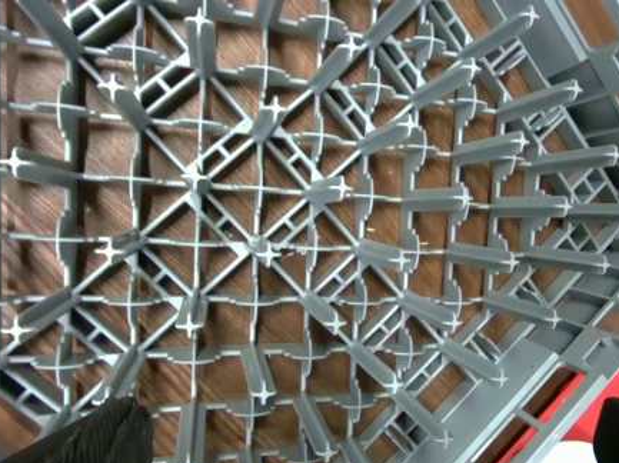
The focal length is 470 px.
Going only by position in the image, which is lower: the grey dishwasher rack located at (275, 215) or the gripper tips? the gripper tips
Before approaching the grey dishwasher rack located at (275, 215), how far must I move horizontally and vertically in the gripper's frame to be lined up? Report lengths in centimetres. 6.8 to the left, then 4.2 down
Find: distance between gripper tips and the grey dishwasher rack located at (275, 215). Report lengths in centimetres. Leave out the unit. 24.4
